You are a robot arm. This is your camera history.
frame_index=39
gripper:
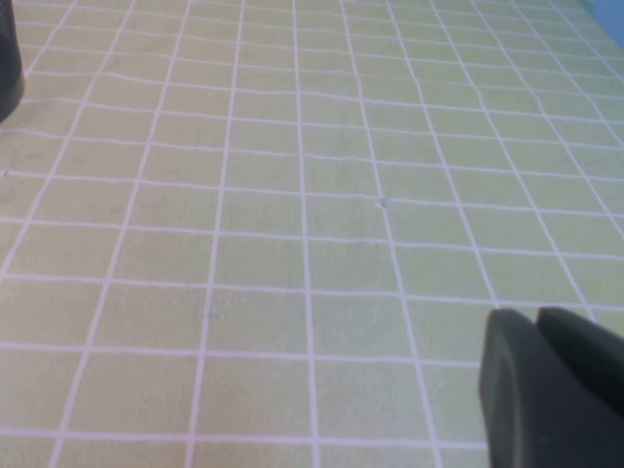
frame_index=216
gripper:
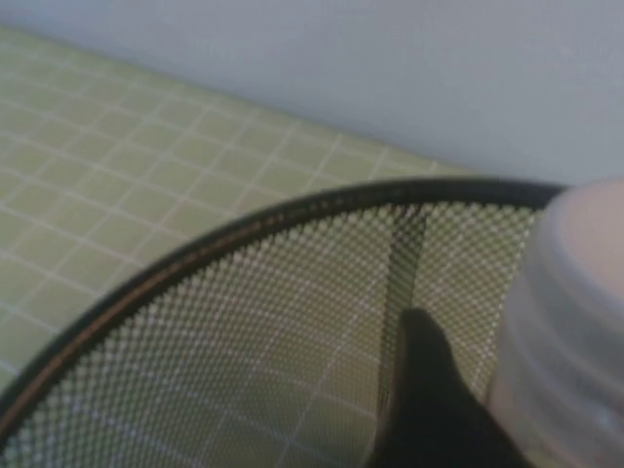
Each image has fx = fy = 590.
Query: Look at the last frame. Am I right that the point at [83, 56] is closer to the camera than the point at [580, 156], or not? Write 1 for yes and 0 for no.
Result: 0
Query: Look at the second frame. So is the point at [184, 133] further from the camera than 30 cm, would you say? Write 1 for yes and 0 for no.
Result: 1
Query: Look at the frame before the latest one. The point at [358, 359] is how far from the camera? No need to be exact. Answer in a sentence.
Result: The photo places the point at [358, 359] at a depth of 28 cm.
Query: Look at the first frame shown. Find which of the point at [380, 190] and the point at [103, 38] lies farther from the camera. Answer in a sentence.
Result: Comparing the point at [103, 38] and the point at [380, 190], the more distant object is the point at [103, 38].
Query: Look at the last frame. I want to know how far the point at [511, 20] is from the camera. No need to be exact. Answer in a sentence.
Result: The point at [511, 20] lies at roughly 51 cm from the camera.
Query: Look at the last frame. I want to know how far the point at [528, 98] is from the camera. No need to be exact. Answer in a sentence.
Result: As far as I can tell, the point at [528, 98] is 55 cm from the camera.
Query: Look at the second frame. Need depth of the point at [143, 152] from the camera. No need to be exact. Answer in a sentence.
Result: The depth of the point at [143, 152] is 74 cm.
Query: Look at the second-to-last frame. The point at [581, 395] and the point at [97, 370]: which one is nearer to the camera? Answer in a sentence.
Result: Of the point at [97, 370] and the point at [581, 395], the one nearer the lens is the point at [581, 395].
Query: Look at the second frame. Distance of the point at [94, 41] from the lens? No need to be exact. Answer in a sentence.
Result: The distance from the camera to the point at [94, 41] is 80 cm.
